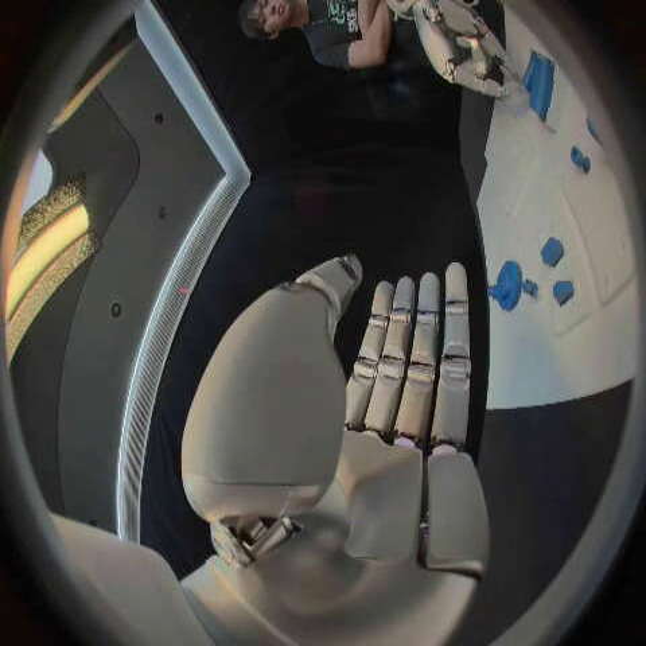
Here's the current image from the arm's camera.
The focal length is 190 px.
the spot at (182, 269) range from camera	43 in
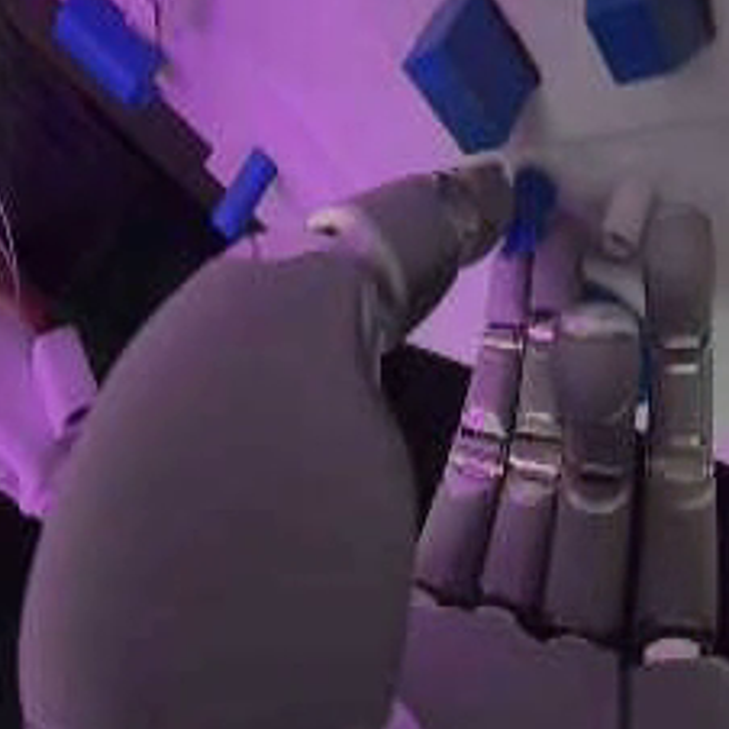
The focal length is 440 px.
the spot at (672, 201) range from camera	3 in
